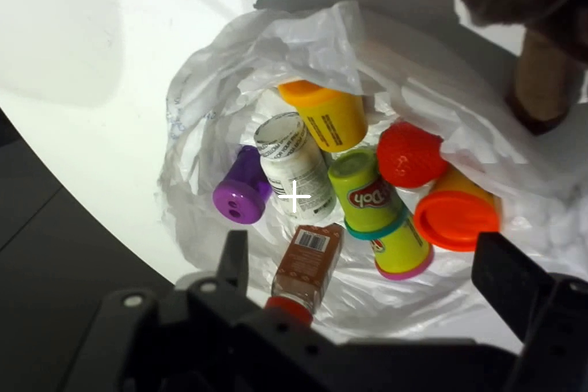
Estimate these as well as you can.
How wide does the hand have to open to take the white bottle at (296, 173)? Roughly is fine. 44 millimeters.
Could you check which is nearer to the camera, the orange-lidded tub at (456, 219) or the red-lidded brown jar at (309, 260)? The orange-lidded tub.
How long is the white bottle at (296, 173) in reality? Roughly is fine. 91 millimeters.
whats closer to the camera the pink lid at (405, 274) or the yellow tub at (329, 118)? The yellow tub.
